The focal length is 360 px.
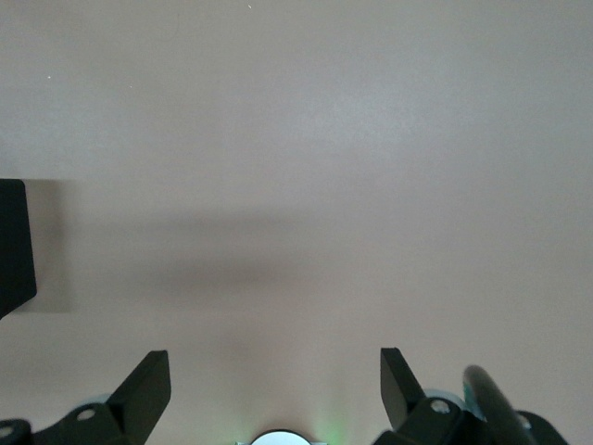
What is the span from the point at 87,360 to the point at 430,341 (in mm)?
671

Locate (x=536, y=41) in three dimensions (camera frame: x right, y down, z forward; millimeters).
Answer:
(385, -297, 577)

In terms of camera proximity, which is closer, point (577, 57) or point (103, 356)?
point (577, 57)

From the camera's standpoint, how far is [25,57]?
0.60m

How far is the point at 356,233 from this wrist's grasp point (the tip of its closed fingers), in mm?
494

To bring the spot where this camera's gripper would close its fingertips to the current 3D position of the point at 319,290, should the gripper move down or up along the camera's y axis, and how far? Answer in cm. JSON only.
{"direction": "down", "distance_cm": 6.4}

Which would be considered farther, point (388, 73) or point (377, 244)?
point (377, 244)

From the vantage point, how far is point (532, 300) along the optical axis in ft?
2.16

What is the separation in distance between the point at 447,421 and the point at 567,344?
76.0cm

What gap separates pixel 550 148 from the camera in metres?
0.61

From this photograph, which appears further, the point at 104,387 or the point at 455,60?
the point at 104,387

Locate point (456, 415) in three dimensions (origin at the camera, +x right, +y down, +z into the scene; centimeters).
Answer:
(4.5, 5.5, 10.1)

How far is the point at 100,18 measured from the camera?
587mm

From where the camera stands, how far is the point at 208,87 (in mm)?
603

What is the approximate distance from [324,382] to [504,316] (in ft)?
1.19

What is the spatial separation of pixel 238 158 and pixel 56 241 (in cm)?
37.6

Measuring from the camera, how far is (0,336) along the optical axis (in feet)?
2.29

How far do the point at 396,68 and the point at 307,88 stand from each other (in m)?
0.15

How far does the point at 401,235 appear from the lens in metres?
0.64

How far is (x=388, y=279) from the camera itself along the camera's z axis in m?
0.66

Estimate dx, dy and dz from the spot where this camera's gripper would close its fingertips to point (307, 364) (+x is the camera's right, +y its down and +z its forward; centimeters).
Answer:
(2.7, 21.3, 53.0)

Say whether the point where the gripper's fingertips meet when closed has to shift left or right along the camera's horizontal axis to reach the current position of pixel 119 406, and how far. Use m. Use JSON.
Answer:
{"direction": "left", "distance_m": 0.046}

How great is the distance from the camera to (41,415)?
2.398 ft

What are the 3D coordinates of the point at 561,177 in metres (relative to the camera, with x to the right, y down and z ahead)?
(0.456, -0.080, 0.615)

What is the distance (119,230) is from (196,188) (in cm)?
16.6
